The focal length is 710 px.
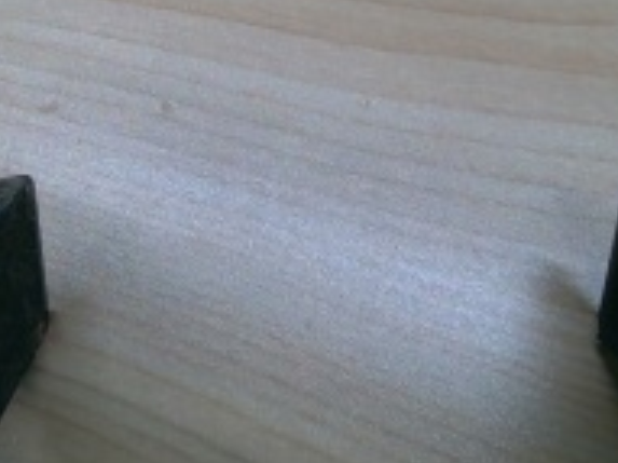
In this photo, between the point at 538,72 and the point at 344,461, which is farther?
the point at 538,72

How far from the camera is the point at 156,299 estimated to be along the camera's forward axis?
0.103 meters

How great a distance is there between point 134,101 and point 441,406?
69mm

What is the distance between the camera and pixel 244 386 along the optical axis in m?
0.099

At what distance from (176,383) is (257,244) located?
0.078ft

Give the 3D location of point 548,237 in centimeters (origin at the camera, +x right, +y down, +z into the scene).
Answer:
(3.7, 0.1, 11.1)

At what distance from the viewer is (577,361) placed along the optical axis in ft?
0.340

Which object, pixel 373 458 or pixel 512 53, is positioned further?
pixel 512 53

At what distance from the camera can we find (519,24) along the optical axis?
5.05 inches

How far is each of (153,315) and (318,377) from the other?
0.083 ft

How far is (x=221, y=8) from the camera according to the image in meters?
0.126

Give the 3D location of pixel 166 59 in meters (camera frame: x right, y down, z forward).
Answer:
(-0.025, -0.030, 0.121)

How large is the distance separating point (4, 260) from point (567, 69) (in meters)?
0.098

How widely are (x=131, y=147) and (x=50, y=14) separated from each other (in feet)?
0.109

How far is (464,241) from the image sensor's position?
0.110 m

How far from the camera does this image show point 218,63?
12.1cm

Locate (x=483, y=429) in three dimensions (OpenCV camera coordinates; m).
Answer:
(0.024, 0.027, 0.099)

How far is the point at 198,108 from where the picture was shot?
11.7 centimetres

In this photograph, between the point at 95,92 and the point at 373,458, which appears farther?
the point at 95,92

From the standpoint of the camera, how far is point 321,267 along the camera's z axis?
0.107m

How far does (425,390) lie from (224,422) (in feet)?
0.092
